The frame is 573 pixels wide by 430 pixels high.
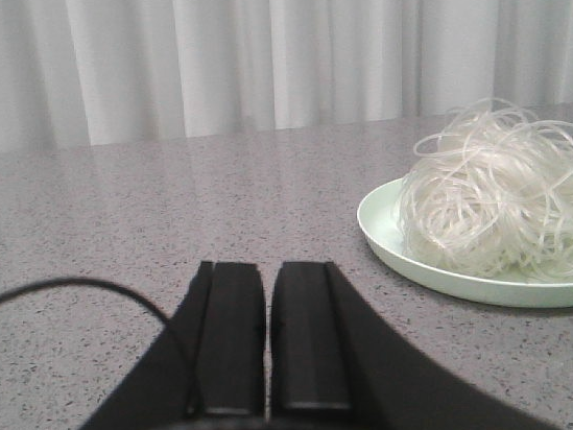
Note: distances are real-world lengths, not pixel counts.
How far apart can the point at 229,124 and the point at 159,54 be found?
0.136 meters

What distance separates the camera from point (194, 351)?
0.270 feet

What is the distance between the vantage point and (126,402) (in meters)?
0.070

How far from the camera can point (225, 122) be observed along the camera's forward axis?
72.1 centimetres

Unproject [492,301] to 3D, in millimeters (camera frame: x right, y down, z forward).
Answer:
(111, 46, 287)

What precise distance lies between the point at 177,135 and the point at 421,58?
0.362 m

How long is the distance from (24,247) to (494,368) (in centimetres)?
34.8

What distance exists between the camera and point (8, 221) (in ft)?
1.523

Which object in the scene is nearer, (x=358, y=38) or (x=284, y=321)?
(x=284, y=321)

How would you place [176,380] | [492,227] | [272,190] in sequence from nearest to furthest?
[176,380]
[492,227]
[272,190]

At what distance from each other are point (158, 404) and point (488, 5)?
0.717 metres

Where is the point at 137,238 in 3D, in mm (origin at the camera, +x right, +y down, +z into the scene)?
(-119, 19, 409)

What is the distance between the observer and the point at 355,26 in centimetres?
68.0

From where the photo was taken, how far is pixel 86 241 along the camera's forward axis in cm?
41.0

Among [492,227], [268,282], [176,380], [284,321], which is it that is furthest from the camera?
[268,282]

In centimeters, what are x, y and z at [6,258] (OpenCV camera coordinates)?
(-21.5, 3.3, 39.3)

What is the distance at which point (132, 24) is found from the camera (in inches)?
26.58

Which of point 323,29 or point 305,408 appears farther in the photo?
point 323,29

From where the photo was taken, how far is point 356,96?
0.715 meters

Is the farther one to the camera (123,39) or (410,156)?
(123,39)

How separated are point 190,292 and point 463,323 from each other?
215mm

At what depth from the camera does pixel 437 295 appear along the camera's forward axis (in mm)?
304

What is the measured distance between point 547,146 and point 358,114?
0.431 m
